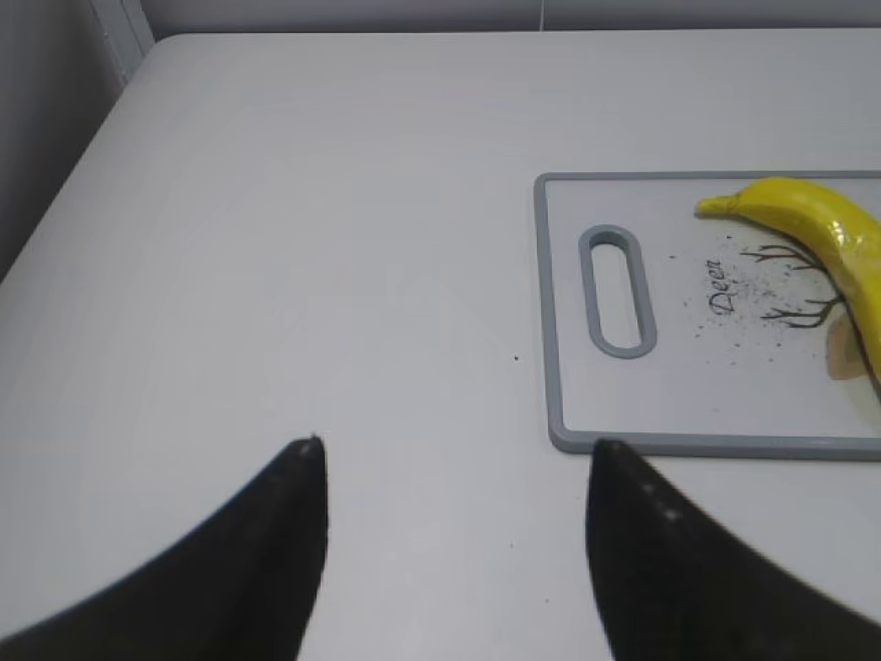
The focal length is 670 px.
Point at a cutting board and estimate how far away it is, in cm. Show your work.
Position in the image: (565, 317)
Edges: (542, 318), (846, 316)
Size in the image = √((846 - 542)² + (318 - 316)²) = 304 px
Physical size ≈ 18.1 cm
Depth = focal length × physical size / size in the image = 670 × 18.1 / 304 = 39.9 cm
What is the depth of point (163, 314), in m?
0.441
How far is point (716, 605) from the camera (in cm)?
7.1
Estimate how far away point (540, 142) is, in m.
0.540
